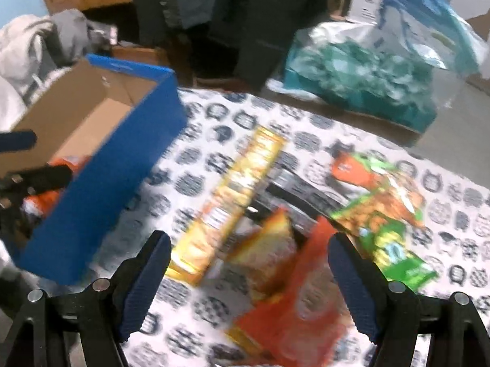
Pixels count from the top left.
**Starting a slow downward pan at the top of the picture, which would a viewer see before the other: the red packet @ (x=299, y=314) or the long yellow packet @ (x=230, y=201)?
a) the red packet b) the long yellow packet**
b)

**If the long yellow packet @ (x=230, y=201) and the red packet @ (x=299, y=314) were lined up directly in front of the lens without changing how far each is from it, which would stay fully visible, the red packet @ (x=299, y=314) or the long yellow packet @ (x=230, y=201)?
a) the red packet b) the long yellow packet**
a)

